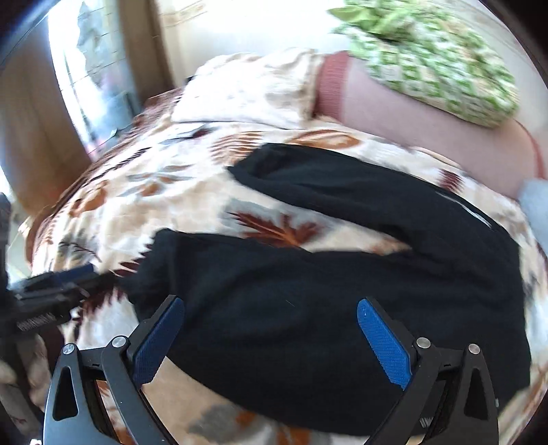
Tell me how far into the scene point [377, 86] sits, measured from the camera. approx. 14.2 in
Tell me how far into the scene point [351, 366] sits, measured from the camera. approx. 5.4 in
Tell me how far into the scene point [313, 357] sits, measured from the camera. approx. 5.9 in
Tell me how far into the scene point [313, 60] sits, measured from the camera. approx. 17.3 in
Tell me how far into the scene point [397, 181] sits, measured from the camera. approx. 11.5 in
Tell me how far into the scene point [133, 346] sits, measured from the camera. approx. 2.4 in
